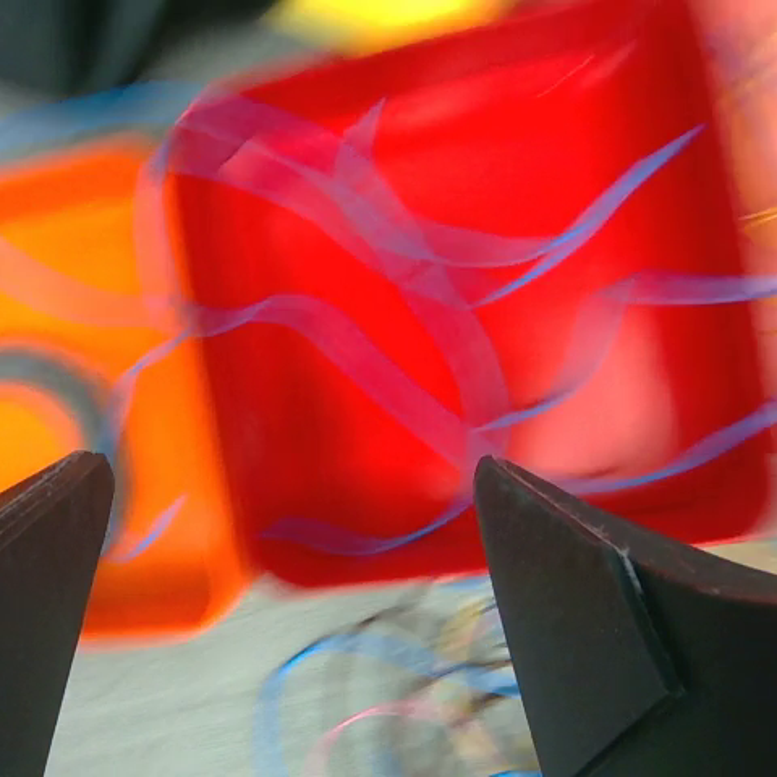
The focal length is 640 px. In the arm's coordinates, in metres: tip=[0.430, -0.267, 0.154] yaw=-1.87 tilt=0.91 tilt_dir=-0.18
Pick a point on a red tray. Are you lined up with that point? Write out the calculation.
Red tray: pixel (510, 120)
Going straight down, the gripper lands at: (341, 440)
Offset right in the image ≈ 0.072 m
Offset up in the image ≈ 0.133 m
Image right, in the arm's axes = (cos(yaw), sin(yaw)) = (cos(-1.87), sin(-1.87)) = (-0.295, -0.956)
Image up, in the arm's axes = (-sin(yaw), cos(yaw)) = (0.956, -0.295)
Move = offset right × image right + offset up × image up = 0.072 × (-0.295, -0.956) + 0.133 × (0.956, -0.295) = (0.106, -0.108) m
New position = tip + move = (0.430, -0.267) + (0.106, -0.108) = (0.536, -0.375) m
Distance to move = √(0.106² + (-0.108)²) = 0.151 m
Lined up (within 0.02 m)? 0.151 ≥ 0.02, so no
